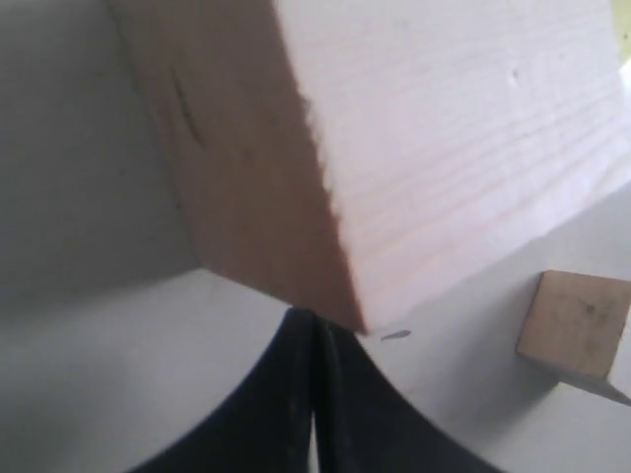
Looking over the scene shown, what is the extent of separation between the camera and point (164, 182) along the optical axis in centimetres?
13.3

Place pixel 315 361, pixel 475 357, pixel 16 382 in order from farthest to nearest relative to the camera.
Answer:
1. pixel 475 357
2. pixel 16 382
3. pixel 315 361

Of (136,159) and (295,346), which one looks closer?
(295,346)

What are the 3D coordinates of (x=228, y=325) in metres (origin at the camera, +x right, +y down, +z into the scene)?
(-0.025, 0.033, 0.143)

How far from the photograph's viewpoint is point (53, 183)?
0.120 meters

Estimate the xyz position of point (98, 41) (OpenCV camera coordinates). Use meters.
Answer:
(-0.054, -0.044, 0.124)

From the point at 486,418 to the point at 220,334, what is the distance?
12.5 cm

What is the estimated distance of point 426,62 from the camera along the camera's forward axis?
74mm

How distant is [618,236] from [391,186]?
0.750 ft

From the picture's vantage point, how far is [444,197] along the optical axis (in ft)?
0.251

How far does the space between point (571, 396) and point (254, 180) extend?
0.218 metres

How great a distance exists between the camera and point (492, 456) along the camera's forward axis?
8.06 inches

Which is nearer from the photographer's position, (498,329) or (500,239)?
(500,239)

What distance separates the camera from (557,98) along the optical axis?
0.298ft

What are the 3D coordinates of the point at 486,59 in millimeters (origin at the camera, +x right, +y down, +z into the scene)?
(29, -26, 81)

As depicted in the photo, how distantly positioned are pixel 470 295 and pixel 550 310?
0.039 m

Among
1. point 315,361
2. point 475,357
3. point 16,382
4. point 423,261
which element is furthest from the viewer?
point 475,357

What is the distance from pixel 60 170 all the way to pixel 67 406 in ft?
0.192

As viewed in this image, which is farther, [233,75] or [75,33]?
[75,33]

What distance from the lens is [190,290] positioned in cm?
13.7

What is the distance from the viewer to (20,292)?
11.6 cm

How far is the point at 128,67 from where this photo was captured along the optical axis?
0.419 ft

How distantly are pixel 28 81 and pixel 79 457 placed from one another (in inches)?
3.69
